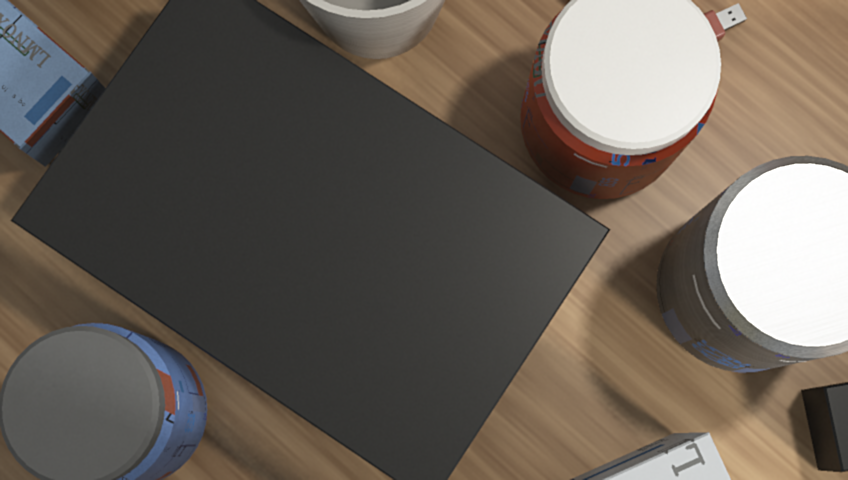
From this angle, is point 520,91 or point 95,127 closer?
point 95,127

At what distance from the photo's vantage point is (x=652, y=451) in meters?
0.53

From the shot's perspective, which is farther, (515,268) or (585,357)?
(585,357)

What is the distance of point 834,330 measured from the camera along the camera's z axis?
472 millimetres

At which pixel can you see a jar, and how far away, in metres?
(101, 406), 0.481 metres

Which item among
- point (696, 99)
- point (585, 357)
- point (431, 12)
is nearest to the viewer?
point (696, 99)

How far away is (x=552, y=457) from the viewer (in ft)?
1.89

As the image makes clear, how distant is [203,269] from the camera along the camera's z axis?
1.709ft

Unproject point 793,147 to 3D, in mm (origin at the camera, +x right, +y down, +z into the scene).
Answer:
(165, -41, 595)

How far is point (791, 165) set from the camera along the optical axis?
481 millimetres

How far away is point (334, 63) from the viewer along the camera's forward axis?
0.53 metres

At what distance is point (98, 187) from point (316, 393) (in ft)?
0.39

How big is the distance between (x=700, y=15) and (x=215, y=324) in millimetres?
221

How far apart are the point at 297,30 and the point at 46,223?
126mm

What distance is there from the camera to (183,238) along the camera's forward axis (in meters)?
0.52

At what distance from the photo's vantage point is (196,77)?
0.53 meters

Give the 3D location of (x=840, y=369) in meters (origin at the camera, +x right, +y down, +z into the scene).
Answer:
(0.182, 0.057, 0.580)

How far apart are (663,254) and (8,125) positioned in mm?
285
